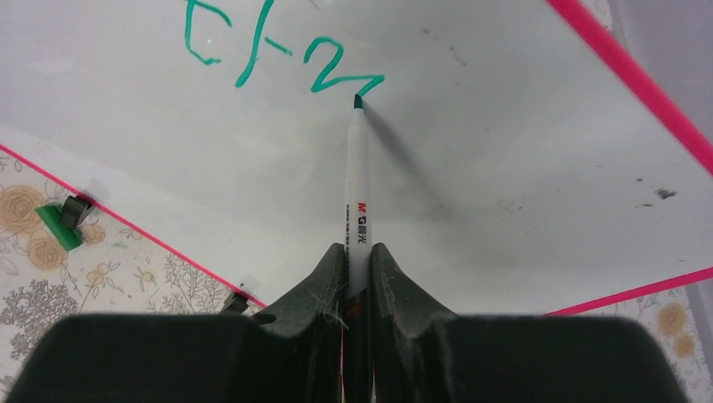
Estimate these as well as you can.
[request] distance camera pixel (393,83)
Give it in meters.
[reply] 0.138 meters
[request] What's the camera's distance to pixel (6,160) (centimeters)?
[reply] 29.4 centimeters
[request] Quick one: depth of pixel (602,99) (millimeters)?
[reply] 118 millimeters
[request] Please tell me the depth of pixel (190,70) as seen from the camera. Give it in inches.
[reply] 6.5 inches
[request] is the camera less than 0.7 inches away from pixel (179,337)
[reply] no
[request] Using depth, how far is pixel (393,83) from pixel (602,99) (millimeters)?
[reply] 71 millimeters
